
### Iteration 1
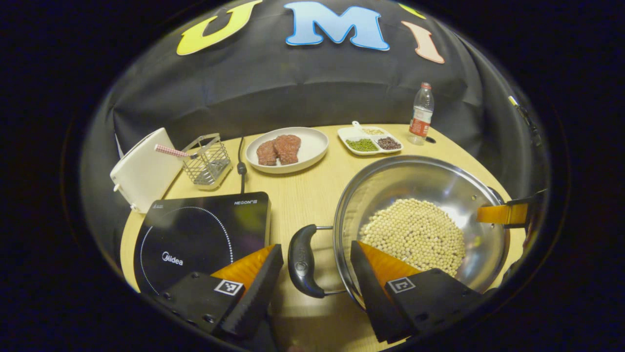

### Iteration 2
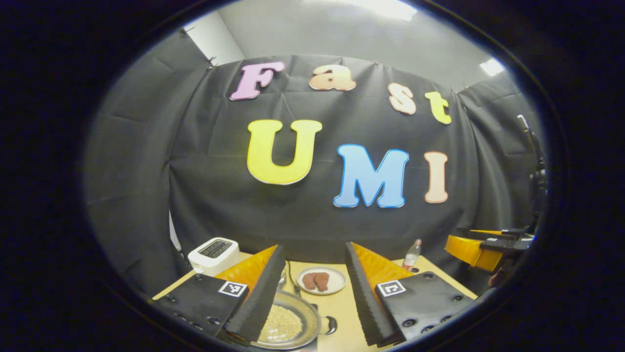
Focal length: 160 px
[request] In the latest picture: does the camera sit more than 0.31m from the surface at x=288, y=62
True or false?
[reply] True.
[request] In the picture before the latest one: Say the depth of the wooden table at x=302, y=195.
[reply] The depth is 0.293m.
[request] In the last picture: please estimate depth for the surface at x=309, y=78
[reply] The surface at x=309, y=78 sits about 0.541m away.
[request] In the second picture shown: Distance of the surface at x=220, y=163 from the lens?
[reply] 0.566m from the camera.
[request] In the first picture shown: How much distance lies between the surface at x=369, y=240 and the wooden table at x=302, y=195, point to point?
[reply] Approximately 0.154m.
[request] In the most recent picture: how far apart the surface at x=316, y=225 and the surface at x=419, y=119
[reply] About 0.664m.
